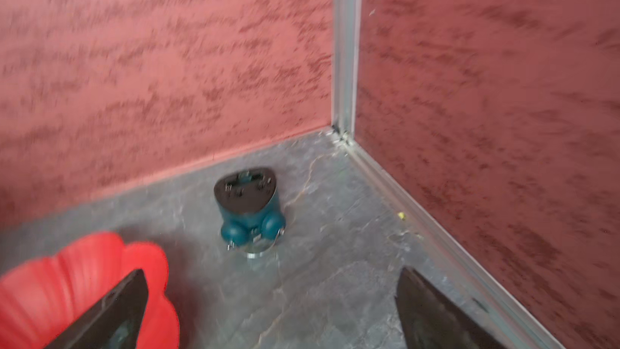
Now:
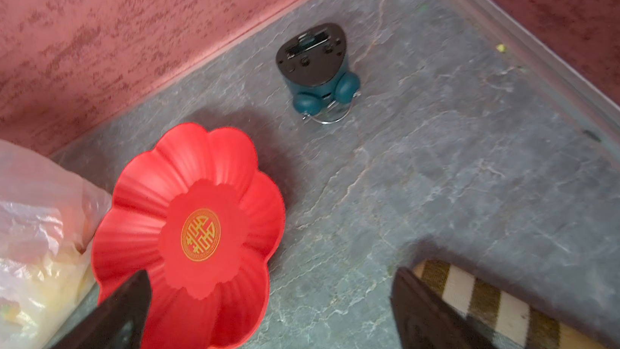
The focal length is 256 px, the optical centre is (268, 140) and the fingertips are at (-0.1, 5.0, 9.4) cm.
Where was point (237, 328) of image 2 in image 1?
out of view
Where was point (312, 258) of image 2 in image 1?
out of view
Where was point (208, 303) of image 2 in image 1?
out of view
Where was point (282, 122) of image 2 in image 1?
[208, 251]
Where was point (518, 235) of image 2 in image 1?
out of view
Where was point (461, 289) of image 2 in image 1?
out of view
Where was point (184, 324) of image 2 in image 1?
out of view
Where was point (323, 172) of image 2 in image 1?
[236, 314]
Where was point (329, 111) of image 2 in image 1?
[255, 246]
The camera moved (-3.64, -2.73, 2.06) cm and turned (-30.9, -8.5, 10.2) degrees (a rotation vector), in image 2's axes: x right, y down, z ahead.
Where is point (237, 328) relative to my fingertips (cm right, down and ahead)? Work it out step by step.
Match in image 1: out of view, so can't triangulate
Depth ≈ 23.8 cm
Right of the camera ≈ -2.9 cm
Down from the camera ≈ 16.4 cm
Offset = (right, down, depth) − fingertips = (-2.9, 16.4, 23.8) − (-0.1, 5.0, 9.4) = (-2.8, 11.4, 14.4) cm
Between the fingers? no
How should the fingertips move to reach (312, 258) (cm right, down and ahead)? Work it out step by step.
Match in image 1: out of view, so can't triangulate
Depth ≈ 27.4 cm
Right of the camera ≈ 4.7 cm
Down from the camera ≈ 11.9 cm
Offset = (right, down, depth) − fingertips = (4.7, 11.9, 27.4) − (-0.1, 5.0, 9.4) = (4.8, 6.9, 18.0) cm
Between the fingers? no
